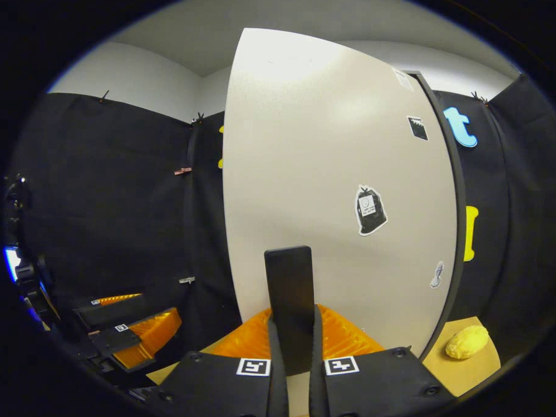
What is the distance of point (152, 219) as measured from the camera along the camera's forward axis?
90.3cm

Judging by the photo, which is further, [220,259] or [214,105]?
[214,105]

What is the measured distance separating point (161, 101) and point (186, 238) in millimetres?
1080

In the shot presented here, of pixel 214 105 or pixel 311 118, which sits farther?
pixel 214 105

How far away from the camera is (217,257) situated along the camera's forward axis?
0.897m

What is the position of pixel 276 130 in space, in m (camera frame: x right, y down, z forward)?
(-0.002, -0.064, 0.132)

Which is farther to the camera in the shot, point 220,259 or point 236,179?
point 220,259

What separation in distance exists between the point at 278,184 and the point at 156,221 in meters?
1.033

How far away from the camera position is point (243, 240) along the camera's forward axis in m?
0.125

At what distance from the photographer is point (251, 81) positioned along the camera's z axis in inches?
5.32

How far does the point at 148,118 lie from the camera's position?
33.10 inches

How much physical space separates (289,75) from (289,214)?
13.7 cm

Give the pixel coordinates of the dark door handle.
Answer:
(289,298)

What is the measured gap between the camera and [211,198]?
91.3 cm

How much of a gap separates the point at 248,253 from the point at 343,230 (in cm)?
6.8

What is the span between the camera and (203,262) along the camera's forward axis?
35.53 inches

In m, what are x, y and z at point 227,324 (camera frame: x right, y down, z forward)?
(-0.295, 0.717, 0.890)

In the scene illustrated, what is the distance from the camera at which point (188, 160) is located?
3.061ft
